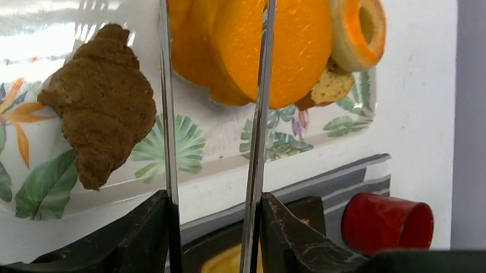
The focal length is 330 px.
- Which side edge of the image, right or left, would the tray at (33, 7) reach if pushed sideways along the longest route out?
(1) left
(2) right
- 2
- Does hugging the left side of the frame give less or more clearance from the bread slice at (335, 82) than hugging the right side?
(1) less
(2) more
- 2
- Would the tray at (33, 7) have to move rightward in the picture to reach its centre?
(1) yes
(2) no
- 1
